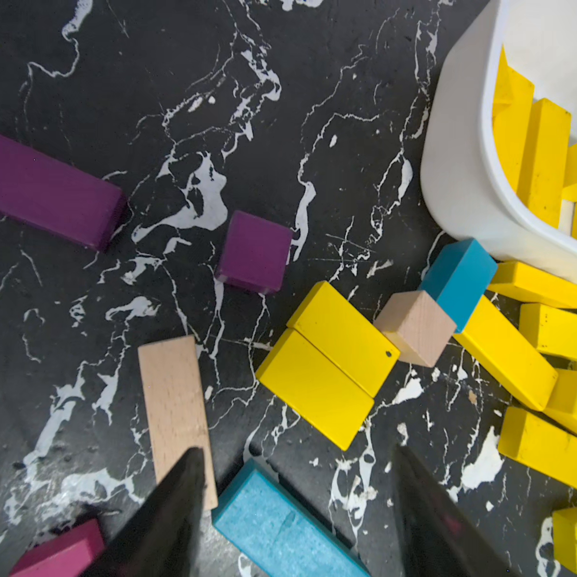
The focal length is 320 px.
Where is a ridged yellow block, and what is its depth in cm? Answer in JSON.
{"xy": [298, 373], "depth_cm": 16.5}
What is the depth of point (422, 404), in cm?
20.3
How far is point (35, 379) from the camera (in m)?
0.14
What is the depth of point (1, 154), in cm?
13.5
